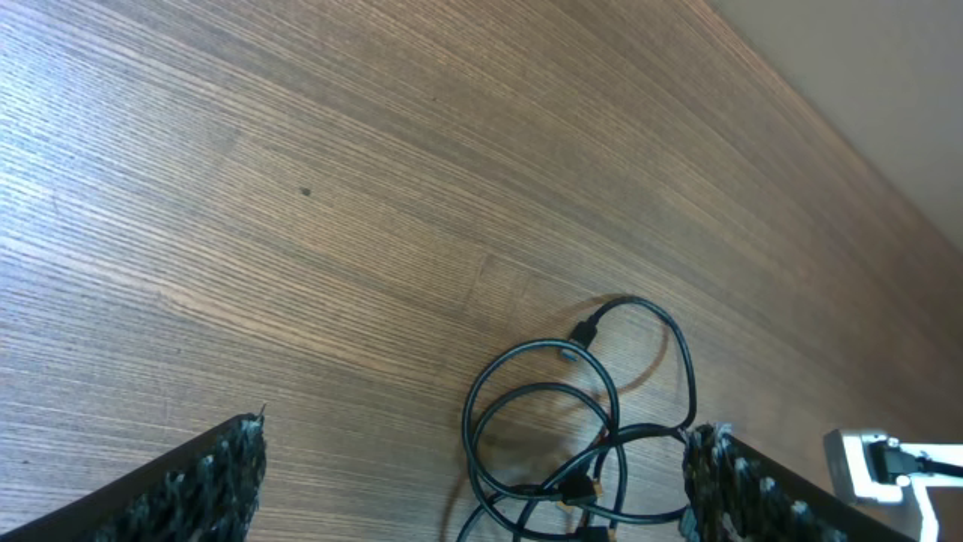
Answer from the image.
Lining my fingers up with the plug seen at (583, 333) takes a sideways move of 7.5 cm to the right.
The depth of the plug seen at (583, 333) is 36.6 cm.
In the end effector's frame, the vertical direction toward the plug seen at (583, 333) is down.
